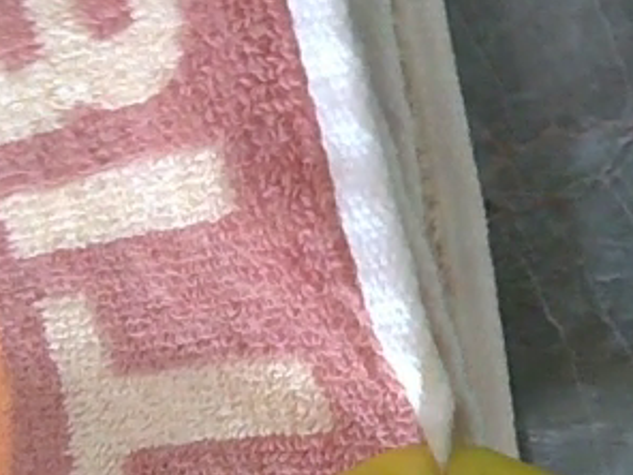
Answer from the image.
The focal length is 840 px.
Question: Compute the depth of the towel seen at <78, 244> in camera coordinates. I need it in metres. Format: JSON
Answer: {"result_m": 0.117}

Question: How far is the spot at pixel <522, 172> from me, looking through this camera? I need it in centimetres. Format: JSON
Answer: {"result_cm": 11.3}

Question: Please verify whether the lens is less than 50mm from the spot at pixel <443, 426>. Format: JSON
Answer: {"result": false}

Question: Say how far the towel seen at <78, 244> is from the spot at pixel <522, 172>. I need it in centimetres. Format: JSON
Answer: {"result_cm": 6.0}

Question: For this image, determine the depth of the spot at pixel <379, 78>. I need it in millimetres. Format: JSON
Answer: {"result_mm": 94}

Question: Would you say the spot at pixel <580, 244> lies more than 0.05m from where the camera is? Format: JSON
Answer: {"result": true}

